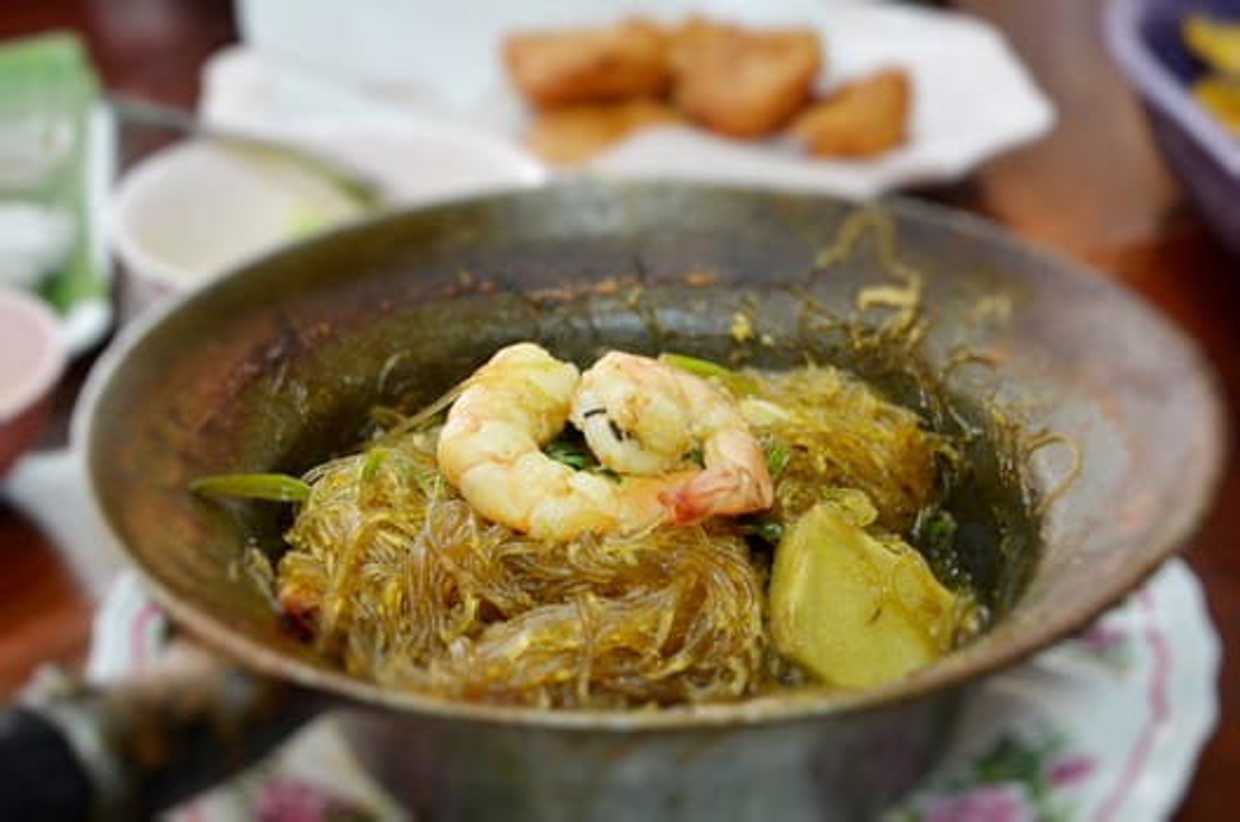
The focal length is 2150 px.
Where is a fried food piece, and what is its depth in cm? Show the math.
Location: (588, 64)
Edges: (506, 66), (668, 59)
Span in pixels = √((668 - 506)² + (66 - 59)²) = 162 px
True span ≈ 5.1 cm
Distance = focal length · true span / span in pixels = 2150 · 5.1 / 162 = 67.7 cm
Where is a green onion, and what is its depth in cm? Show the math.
Location: (254, 487)
Edges: (191, 484), (308, 489)
Span in pixels = √((308 - 191)² + (489 - 484)²) = 117 px
True span ≈ 2.0 cm
Distance = focal length · true span / span in pixels = 2150 · 2.0 / 117 = 36.8 cm
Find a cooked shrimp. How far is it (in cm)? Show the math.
Location: (642, 470)
Edges: (440, 433), (764, 461)
Span in pixels = √((764 - 440)² + (461 - 433)²) = 325 px
True span ≈ 5.2 cm
Distance = focal length · true span / span in pixels = 2150 · 5.2 / 325 = 34.4 cm
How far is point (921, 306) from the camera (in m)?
0.388
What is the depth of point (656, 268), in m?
0.391
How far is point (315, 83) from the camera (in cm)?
69.5
